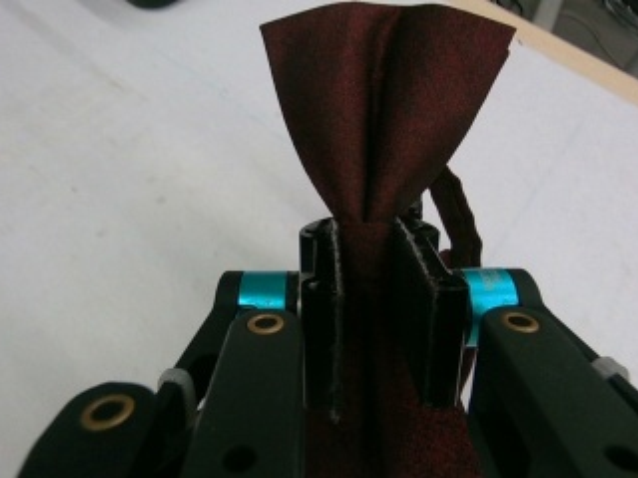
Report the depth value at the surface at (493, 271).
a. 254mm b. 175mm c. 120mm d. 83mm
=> d.
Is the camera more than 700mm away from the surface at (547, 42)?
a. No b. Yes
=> a.
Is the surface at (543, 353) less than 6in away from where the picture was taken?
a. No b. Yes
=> b.
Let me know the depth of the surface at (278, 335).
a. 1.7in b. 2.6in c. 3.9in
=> b.
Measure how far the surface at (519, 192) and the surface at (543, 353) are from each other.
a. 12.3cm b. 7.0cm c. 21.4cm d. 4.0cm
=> c.
